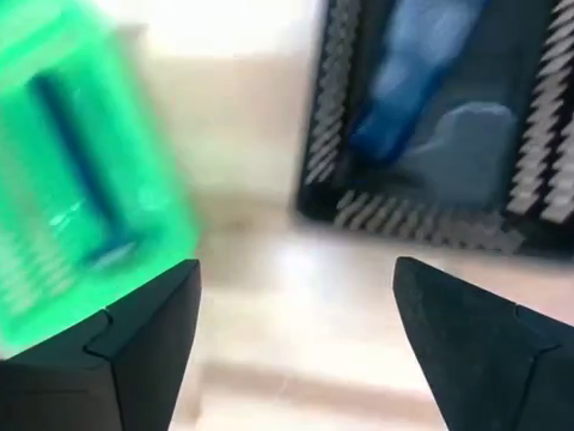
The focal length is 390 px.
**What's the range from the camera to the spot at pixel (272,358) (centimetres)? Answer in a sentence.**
Looking through the camera, the spot at pixel (272,358) is about 22.6 centimeters away.

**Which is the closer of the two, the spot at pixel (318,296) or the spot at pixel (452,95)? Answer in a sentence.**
Looking at the spot at pixel (318,296) and the spot at pixel (452,95), the camera sits closer to the spot at pixel (452,95).

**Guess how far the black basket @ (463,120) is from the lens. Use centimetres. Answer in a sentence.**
Relative to the camera, the black basket @ (463,120) sits at a depth of 17.9 centimeters.

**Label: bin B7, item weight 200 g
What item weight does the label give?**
200 g

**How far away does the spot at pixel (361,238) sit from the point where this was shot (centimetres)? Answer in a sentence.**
The estimated depth of the spot at pixel (361,238) from the camera is 20.9 centimeters.

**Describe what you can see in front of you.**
The view is blurry, with a bright green container on the left holding a long dark item, and a black basket with patterned sides at the upper right holding something blue. Both rest on a pale surface. Two dark gripper fingers reach in from the bottom corners.

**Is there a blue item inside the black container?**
Yes, there is.

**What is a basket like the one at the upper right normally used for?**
Holding and storing small items.

